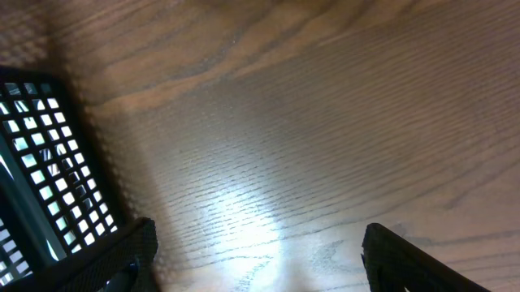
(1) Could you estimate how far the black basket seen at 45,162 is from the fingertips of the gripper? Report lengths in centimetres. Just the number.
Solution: 18.0
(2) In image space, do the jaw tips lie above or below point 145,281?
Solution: above
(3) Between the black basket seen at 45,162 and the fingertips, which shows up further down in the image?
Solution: the fingertips
